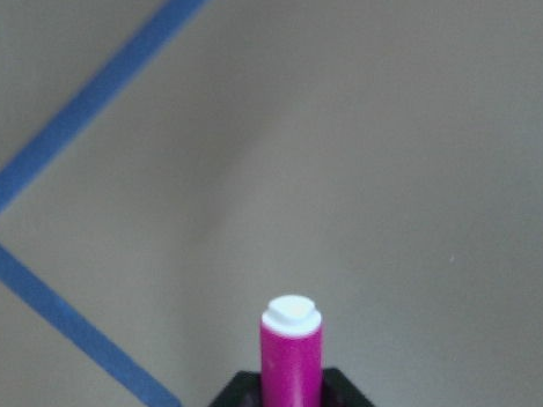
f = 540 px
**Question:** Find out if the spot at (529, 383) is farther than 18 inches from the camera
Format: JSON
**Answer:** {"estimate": false}

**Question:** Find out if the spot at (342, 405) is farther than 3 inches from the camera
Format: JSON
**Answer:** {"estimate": true}

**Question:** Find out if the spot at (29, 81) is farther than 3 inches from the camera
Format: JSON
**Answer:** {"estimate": true}

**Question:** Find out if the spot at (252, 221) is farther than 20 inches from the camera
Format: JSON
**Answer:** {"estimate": false}

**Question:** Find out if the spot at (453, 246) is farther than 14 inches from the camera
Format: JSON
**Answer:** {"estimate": false}

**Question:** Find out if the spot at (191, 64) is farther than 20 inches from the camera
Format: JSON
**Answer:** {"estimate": false}

